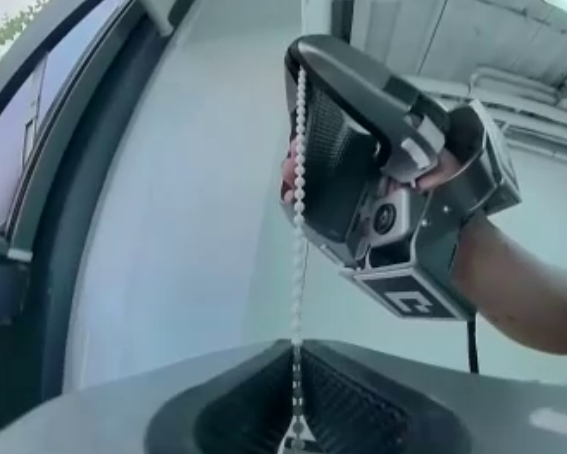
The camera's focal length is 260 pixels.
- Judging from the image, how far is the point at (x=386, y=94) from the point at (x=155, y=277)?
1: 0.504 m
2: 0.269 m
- 2: 0.269 m
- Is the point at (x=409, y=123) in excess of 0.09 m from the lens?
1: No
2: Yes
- 2: Yes
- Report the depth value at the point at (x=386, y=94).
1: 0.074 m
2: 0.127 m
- 2: 0.127 m
